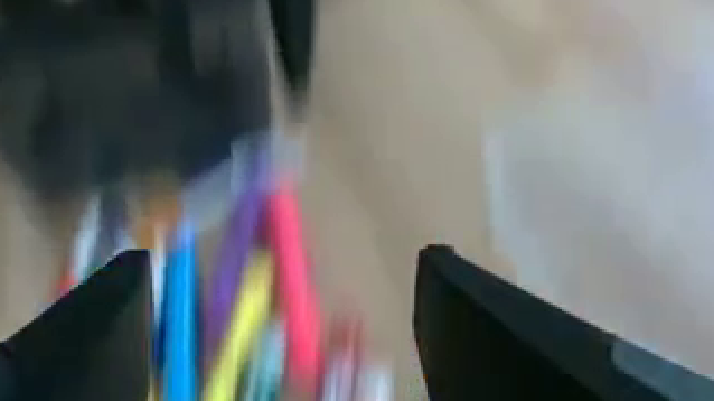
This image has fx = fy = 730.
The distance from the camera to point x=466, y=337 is 93 millimeters.
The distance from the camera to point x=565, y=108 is 502 millimeters.
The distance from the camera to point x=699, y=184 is 458 millimeters.
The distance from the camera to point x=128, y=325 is 82 millimeters.
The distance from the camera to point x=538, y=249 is 436 millimeters.
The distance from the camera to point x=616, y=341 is 82 millimeters.
